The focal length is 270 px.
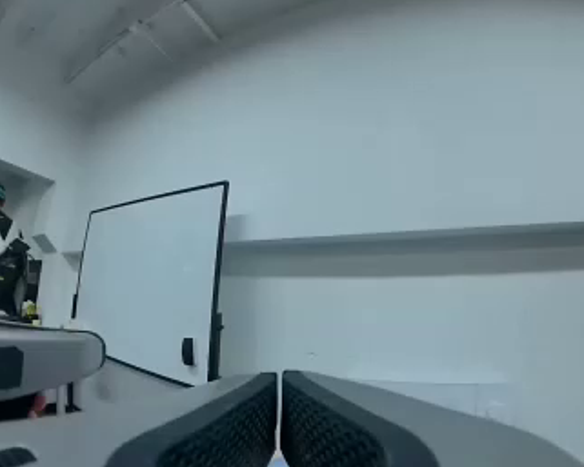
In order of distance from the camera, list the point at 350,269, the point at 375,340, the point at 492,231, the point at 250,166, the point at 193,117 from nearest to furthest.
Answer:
1. the point at 492,231
2. the point at 375,340
3. the point at 350,269
4. the point at 250,166
5. the point at 193,117

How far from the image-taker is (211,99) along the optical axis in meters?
1.65

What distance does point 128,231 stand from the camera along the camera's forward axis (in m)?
1.39

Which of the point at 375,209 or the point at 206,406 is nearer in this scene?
the point at 206,406

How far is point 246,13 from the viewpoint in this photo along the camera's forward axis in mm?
1660

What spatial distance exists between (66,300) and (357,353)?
2.33 meters

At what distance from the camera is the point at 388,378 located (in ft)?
3.28

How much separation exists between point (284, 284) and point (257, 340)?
0.31 meters

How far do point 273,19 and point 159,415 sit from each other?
2.25m

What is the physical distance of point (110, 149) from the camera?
6.726ft

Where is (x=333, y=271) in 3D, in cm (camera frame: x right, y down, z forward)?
(18.7, 17.1, 121.2)

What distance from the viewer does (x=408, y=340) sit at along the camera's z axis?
1013mm

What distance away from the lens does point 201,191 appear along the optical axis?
1229 mm

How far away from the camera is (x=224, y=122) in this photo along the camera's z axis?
1.53m

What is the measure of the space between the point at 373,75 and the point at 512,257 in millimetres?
1037

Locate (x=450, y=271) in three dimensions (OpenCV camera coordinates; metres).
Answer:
(0.642, 0.152, 1.021)

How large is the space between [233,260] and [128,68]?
7.058 ft

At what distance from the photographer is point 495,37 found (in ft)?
3.37

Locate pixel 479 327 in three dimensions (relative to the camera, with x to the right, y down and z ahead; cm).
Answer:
(73.2, 36.4, 92.0)

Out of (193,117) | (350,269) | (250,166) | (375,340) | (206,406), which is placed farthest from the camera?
(193,117)

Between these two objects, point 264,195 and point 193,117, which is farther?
point 193,117

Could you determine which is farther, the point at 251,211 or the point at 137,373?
the point at 137,373

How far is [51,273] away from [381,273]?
2.75 metres
